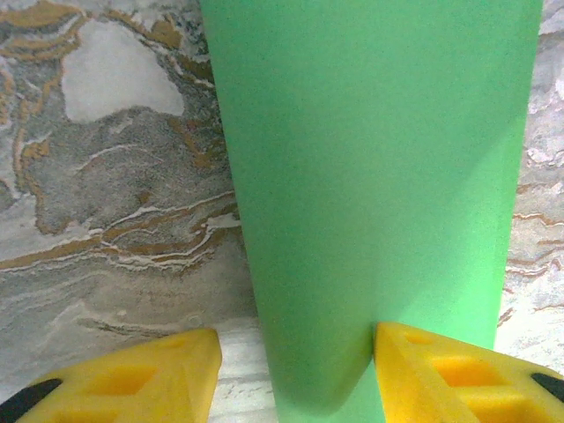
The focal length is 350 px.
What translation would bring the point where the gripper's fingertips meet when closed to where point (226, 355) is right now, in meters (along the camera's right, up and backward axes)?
(-0.018, -0.004, -0.002)

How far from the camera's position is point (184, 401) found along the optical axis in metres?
0.072

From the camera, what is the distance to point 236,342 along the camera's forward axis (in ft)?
0.309

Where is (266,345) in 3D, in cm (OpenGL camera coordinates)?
(-0.6, -3.8, -9.8)

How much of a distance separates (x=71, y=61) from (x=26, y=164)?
0.84 inches

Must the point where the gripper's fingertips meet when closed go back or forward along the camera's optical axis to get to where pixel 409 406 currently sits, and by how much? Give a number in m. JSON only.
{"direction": "back", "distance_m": 0.024}

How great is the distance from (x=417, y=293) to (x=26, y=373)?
0.335 feet

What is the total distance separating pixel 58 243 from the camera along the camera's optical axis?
0.233 ft

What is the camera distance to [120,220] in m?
0.074

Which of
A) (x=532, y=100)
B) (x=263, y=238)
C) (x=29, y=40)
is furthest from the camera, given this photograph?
(x=532, y=100)

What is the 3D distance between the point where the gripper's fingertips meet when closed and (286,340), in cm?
0.3

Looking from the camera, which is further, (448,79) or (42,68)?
(448,79)

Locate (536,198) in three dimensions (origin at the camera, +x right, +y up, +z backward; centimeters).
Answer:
(8.7, 0.5, -11.9)

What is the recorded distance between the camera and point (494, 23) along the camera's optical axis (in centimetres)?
8.4

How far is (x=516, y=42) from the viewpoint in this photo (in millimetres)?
90

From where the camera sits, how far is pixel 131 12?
2.49 inches

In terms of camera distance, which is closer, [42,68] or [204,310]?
[42,68]

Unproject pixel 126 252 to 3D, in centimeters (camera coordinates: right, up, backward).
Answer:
(-3.6, -0.9, -7.7)

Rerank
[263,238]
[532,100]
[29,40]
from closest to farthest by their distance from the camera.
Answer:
1. [29,40]
2. [263,238]
3. [532,100]

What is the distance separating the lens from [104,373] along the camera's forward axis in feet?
0.225

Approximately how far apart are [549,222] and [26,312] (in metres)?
0.162

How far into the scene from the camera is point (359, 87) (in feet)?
0.251

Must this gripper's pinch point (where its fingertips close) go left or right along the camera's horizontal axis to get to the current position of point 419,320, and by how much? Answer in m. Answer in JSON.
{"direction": "right", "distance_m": 0.040}

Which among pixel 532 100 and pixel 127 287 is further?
pixel 532 100

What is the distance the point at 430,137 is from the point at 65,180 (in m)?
0.084

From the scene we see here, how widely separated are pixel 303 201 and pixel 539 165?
0.290 feet

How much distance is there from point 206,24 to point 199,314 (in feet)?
0.217
